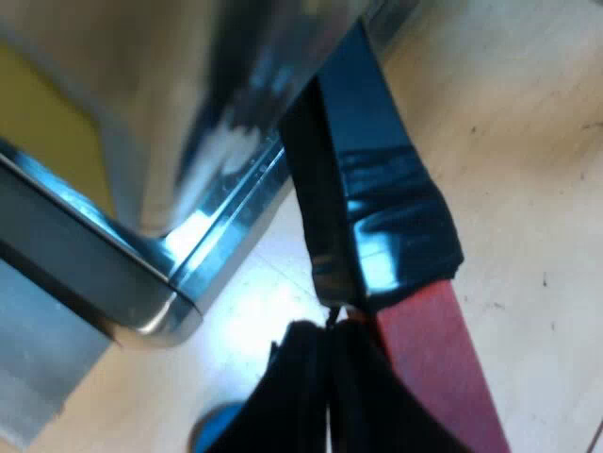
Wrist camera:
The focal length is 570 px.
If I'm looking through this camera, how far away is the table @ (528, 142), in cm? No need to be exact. 37 centimetres
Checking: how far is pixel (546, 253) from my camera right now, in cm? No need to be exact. 37 centimetres
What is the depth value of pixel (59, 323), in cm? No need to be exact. 22 centimetres
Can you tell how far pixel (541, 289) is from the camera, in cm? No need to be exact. 36 centimetres
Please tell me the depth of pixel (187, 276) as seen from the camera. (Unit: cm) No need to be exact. 24 centimetres
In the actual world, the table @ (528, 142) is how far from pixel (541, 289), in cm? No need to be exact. 10 centimetres
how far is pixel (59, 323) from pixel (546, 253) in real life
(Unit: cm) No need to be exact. 29 centimetres
